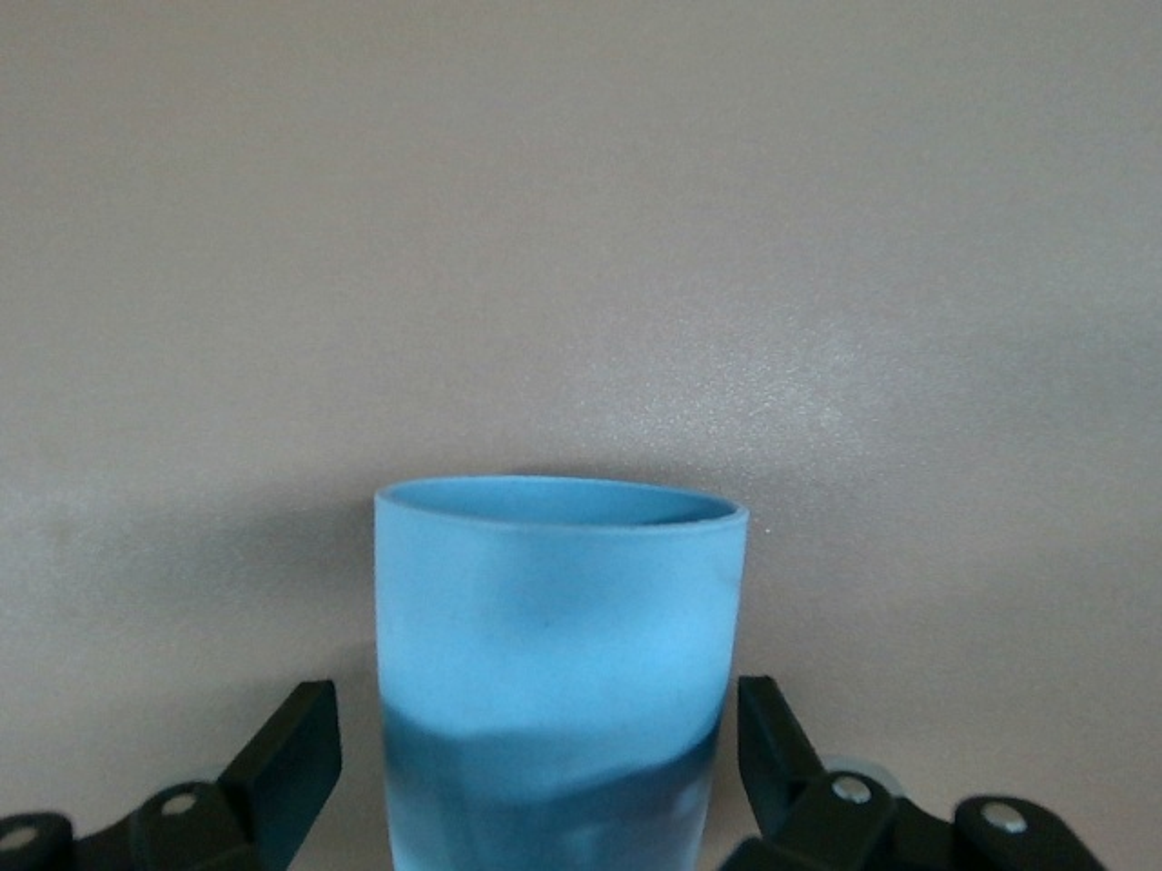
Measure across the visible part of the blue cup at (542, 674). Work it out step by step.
Actual size ≈ 7.1 cm
Edge pixels: (380, 674), (728, 674)
Apparent size = 728 - 380 = 348 px
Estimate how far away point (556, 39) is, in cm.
19.4
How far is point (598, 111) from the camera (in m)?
0.19
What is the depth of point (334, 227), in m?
0.19
